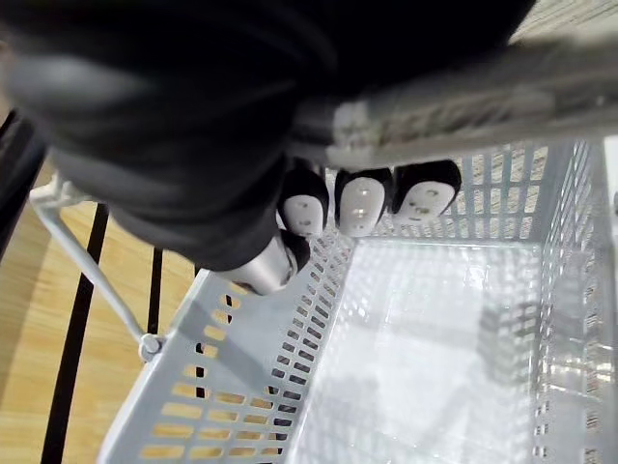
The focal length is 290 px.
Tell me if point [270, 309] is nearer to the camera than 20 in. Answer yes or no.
yes

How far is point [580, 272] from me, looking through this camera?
About 18.5 cm.

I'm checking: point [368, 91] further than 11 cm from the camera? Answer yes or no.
no

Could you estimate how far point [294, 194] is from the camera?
9.2 cm.

